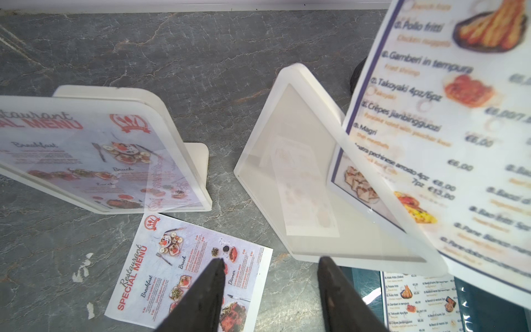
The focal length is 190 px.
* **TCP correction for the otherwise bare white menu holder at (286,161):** 0.019 m right / 0.005 m up.
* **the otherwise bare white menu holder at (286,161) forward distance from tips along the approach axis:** 0.107 m.
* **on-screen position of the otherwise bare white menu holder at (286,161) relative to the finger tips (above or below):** Above.
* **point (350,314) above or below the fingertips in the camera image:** Below.
